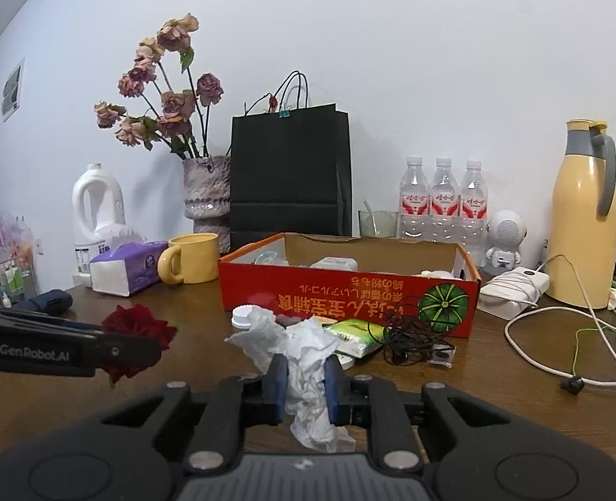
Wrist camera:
Q: Looking at this photo, is the yellow thermos near (x=583, y=216) or the yellow mug near (x=192, y=258) farther from where the picture was taken?
A: the yellow mug
Q: Checking: how far is the desk near (x=528, y=386) from my camera right now? In cm, please. Roughly is fine.
A: approximately 25 cm
Q: Quick check: how far is the red rose near (x=137, y=325) from the desk near (x=528, y=386)? In cm, please. Roughly is fine.
A: approximately 34 cm
Q: depth check: the red rose near (x=137, y=325) vs the red cardboard box near (x=348, y=296), which is farther
A: the red cardboard box
Q: Tell me if the purple tissue pack near (x=129, y=269) is nearer to the camera than 68 cm. (yes/no)
A: yes
Q: Quick one: depth of pixel (x=490, y=277)? In cm, please. Roughly is fine.
A: approximately 58 cm
Q: Range to pixel (x=563, y=103)? In cm, please. Roughly is fine.
A: approximately 52 cm
